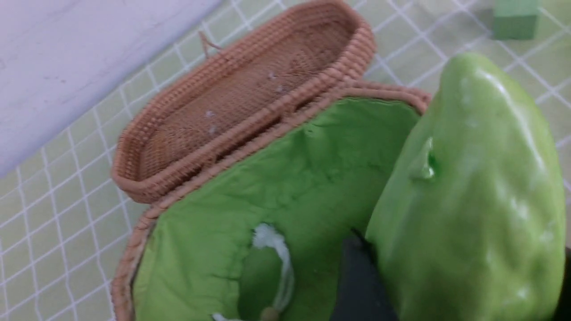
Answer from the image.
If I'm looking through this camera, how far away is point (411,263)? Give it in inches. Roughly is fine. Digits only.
3
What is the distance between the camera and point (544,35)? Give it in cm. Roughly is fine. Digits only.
35
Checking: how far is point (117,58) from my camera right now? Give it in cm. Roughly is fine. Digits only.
52
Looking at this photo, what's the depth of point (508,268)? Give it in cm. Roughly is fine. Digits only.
8
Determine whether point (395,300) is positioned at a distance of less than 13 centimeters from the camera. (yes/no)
Yes
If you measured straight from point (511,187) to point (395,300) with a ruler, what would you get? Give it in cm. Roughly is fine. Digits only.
3
